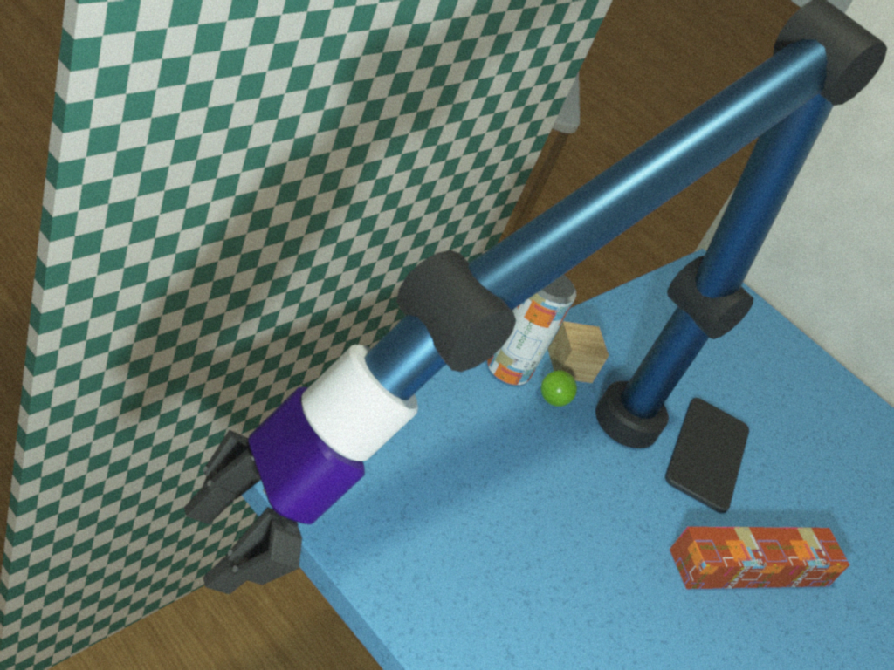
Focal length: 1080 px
The estimated depth of the box @ (758, 557) from the camera is 107.1 cm.
The estimated depth of the surface at (578, 313) from the camera is 133.2 cm.
The estimated depth of the phone @ (708, 454) from the camera is 121.0 cm.
The estimated depth of the can @ (532, 332) from the camera is 113.9 cm.
